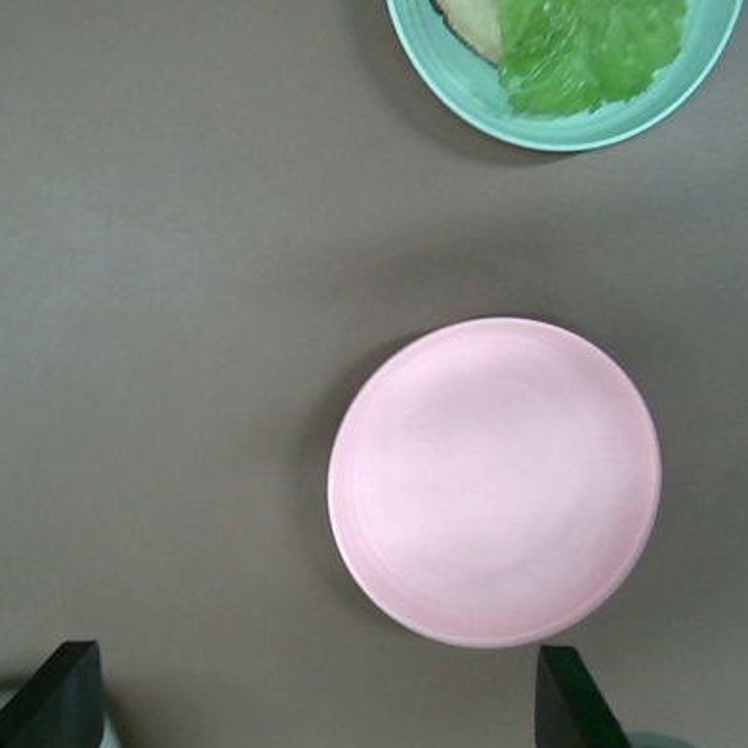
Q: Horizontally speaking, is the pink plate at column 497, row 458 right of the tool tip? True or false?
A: true
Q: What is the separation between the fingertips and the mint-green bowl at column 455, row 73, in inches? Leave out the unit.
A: 13.9
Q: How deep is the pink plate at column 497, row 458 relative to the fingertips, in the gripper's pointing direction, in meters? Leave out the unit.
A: 0.294
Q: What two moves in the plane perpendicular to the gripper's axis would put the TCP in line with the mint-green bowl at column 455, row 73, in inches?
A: right by 2.4 / up by 8.9
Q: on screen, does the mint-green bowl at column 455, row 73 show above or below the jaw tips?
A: above
